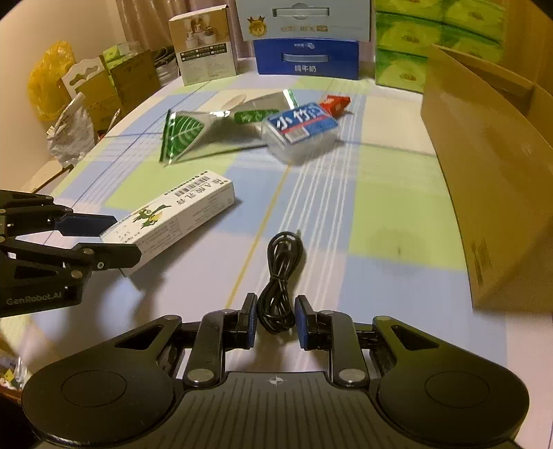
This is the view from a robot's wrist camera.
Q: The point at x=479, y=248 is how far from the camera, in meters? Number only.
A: 0.155
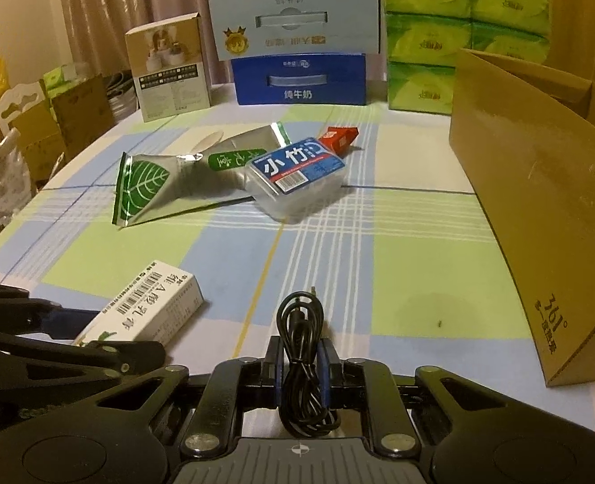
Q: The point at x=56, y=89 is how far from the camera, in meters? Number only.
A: 1.069
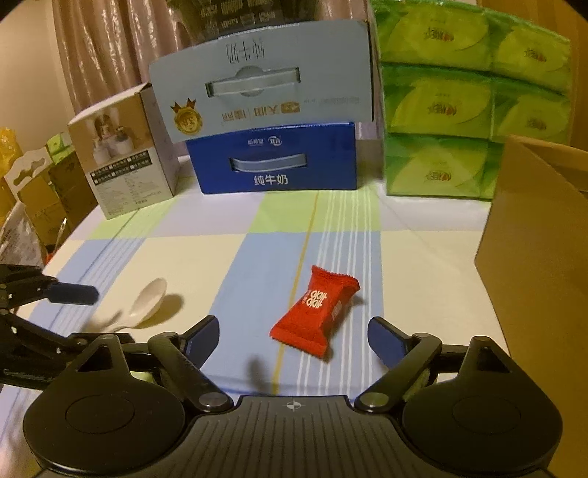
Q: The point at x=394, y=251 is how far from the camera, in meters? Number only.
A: 0.252
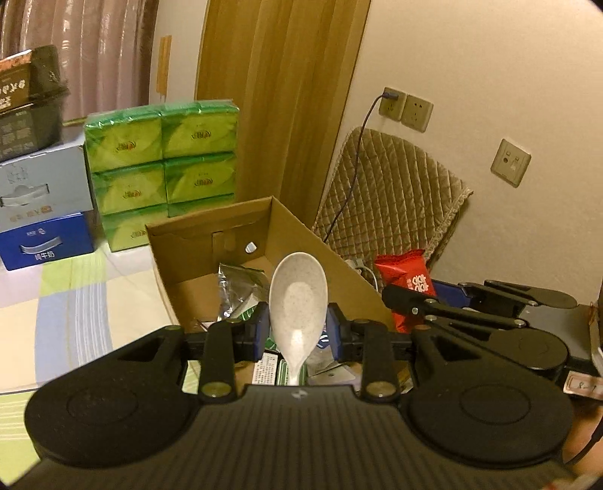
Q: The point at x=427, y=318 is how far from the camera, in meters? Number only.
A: 0.143
